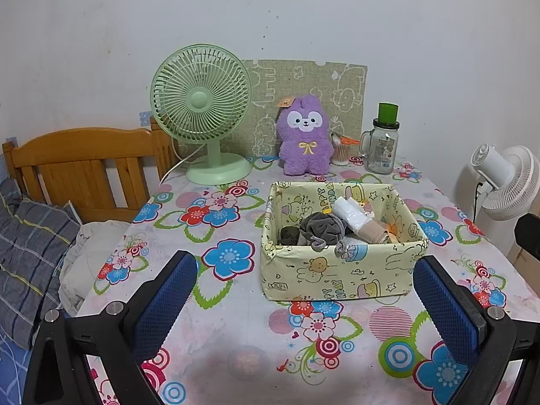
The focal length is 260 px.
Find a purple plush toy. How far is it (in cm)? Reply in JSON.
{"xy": [304, 137], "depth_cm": 64.1}
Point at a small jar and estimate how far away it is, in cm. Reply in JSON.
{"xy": [340, 151], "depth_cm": 70.8}
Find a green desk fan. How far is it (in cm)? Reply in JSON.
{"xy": [203, 120], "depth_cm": 49.1}
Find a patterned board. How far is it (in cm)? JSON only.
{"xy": [313, 90], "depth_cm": 71.0}
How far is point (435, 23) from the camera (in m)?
0.644
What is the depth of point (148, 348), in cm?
6.0
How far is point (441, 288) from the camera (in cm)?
8.0
